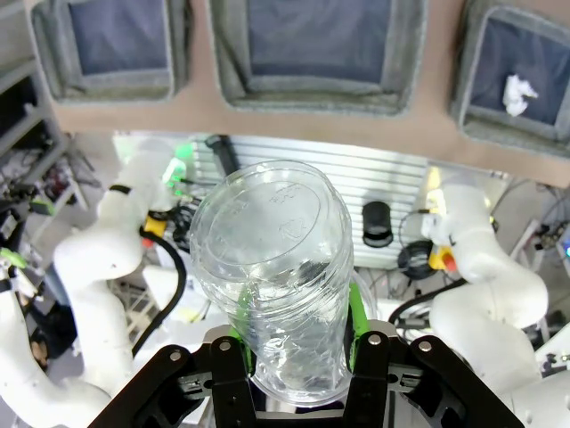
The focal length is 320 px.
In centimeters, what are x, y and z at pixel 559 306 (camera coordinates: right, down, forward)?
(270.1, 82.4, 226.8)

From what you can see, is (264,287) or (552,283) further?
(552,283)

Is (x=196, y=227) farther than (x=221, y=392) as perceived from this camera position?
Yes

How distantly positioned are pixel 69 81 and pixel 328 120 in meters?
0.526

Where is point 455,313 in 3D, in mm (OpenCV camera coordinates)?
(307, 163, 509)

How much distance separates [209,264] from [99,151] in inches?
82.20

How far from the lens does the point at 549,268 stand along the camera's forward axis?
1.935 m

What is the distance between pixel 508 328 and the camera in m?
0.435

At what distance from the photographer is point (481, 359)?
16.09 inches

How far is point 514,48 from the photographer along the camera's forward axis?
37.5cm

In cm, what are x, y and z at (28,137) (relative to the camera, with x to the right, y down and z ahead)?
(-152.7, -50.5, 148.9)

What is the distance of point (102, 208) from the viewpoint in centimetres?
64.8

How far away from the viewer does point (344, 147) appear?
75.2 cm

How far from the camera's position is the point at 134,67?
1.672 feet

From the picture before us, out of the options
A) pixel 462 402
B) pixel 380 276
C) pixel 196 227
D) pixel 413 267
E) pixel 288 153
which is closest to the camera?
pixel 462 402

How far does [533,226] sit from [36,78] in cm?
308.0

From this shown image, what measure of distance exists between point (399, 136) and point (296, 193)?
0.507m

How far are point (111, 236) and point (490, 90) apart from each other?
2.433 ft

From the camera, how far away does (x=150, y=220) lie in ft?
3.200

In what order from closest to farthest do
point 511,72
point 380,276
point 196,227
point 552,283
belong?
point 196,227 < point 511,72 < point 380,276 < point 552,283

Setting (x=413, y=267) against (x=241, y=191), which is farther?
(x=413, y=267)

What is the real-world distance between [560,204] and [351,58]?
1.978m

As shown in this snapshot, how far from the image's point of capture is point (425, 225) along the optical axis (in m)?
0.829
